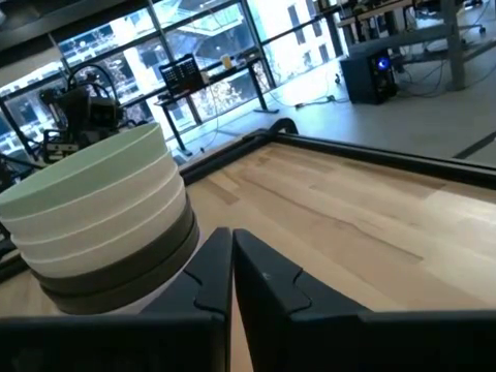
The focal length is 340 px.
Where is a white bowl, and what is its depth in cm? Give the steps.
Pixel: (69, 217)
Endpoints: (13, 235), (177, 170)
Apparent size = sqrt((177 - 13)**2 + (235 - 170)**2) = 176 px
Actual size ~ 12.6 cm
Depth = focal length * actual size / apparent size = 340 * 12.6 / 176 = 24.3 cm
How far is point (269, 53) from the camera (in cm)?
470.2
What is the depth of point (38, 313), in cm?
51.9
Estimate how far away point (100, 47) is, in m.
4.479
